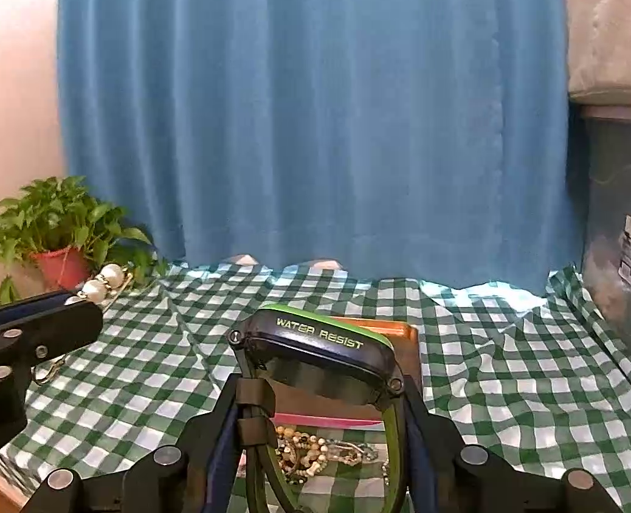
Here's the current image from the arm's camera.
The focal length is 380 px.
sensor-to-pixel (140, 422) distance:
0.433 meters
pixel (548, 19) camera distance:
0.499 meters
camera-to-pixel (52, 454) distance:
0.354 meters
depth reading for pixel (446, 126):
0.646 meters
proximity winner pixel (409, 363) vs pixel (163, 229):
Pixel (409, 363)
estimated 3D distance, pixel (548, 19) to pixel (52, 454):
1.075 meters
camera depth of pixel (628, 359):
0.431 meters
